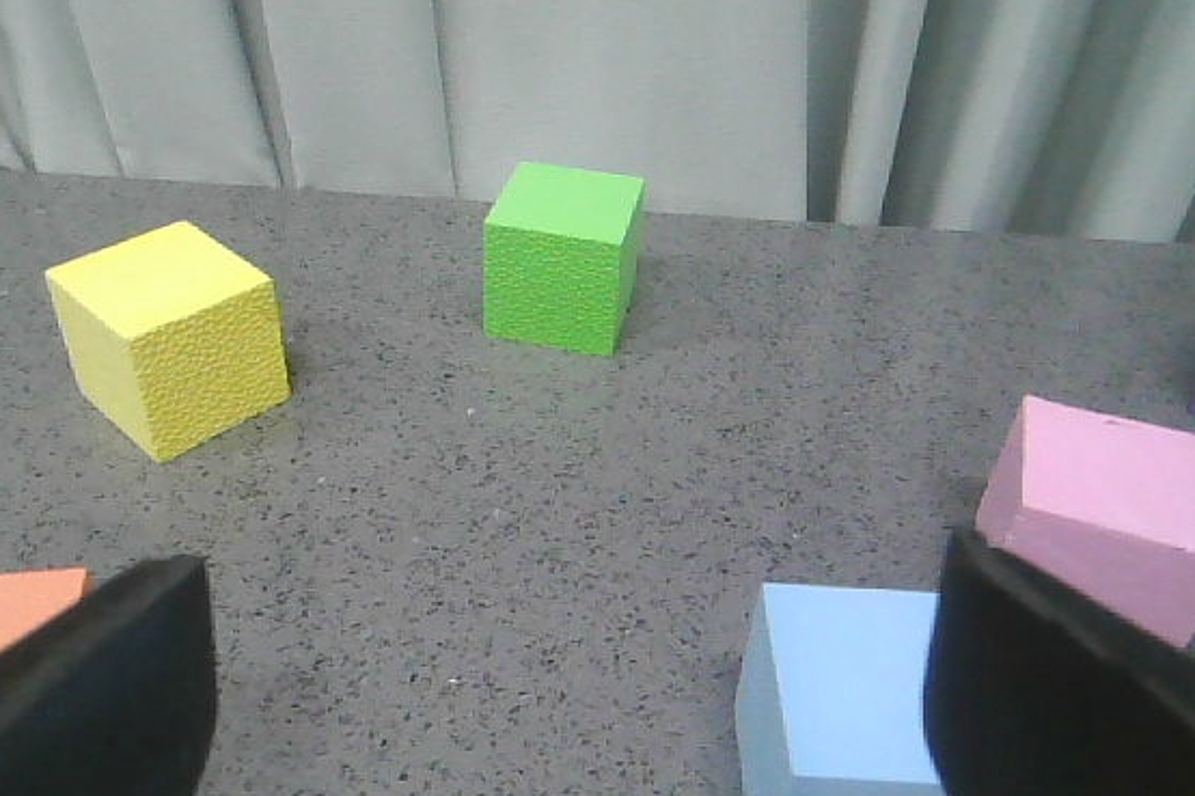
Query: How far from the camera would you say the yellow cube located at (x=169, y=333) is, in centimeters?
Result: Approximately 38.7 cm
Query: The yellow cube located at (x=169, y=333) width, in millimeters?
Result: Approximately 89 mm
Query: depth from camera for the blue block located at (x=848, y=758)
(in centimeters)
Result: Approximately 25.9 cm
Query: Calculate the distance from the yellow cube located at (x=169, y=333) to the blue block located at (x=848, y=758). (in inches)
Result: Approximately 10.7 in
